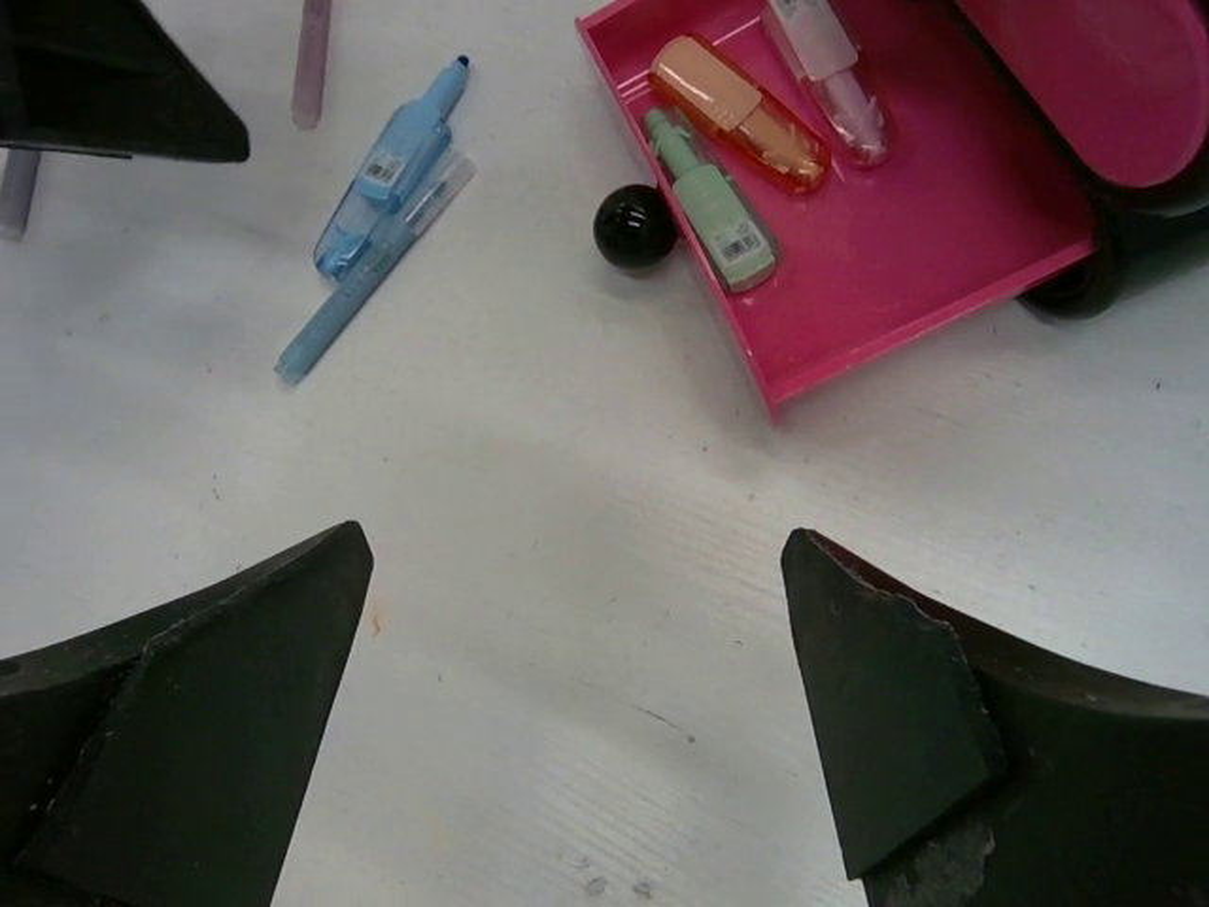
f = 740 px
camera to the orange-capped highlighter at x=699, y=80 distance pls
Answer in cm. Just the number.
28.1
What's the minimum gripper opening that fits around the orange-capped highlighter at x=699, y=80? Answer in cm. Just the number.
2.3
closer one? the purple pen at x=312, y=99 / the green highlighter at x=741, y=250
green highlighter
